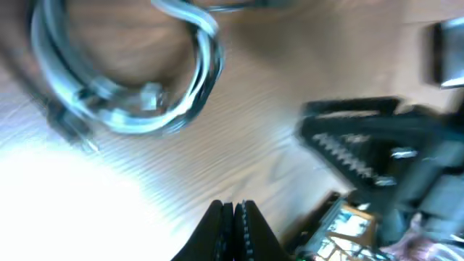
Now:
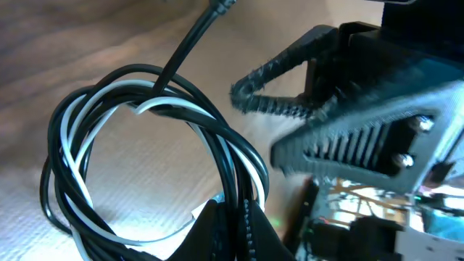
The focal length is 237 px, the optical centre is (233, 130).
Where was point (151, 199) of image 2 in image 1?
[184, 169]
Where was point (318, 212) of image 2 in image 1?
[313, 246]
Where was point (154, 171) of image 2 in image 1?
[197, 144]
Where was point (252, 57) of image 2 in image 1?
[319, 75]
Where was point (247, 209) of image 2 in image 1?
on the gripper
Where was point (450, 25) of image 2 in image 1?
out of view
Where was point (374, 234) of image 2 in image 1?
out of view
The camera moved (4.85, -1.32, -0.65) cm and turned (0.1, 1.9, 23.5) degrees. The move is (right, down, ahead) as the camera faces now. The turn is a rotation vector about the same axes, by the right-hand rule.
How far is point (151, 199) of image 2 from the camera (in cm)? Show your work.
Same point in image 1: (184, 169)
Lens distortion: small
Corrected for the turn = (184, 169) rotated by (-0.1, -1.9, -23.5) degrees = (196, 188)
Shift in x = 196 - 151 = 45 px
Pixels from centre = 196 - 233 = -37 px
Depth = (focal length * move right - pixels from centre * move ahead) / shift = (237 * 4.85 - (-37) * (-0.65)) / 45 = (1149.45 - 24.05) / 45 = 1125.4 / 45 = 25.0 cm
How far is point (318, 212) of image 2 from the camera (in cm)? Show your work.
Same point in image 1: (313, 246)
Lens distortion: small
Corrected for the turn = (313, 246) rotated by (-0.1, -1.9, -23.5) degrees = (344, 206)
Shift in x = 344 - 318 = 26 px
Pixels from centre = 344 - 233 = 111 px
Depth = (focal length * move right - pixels from centre * move ahead) / shift = (237 * 4.85 - 111 * (-0.65)) / 26 = (1149.45 - (-72.15)) / 26 = 1221.6 / 26 = 47.0 cm
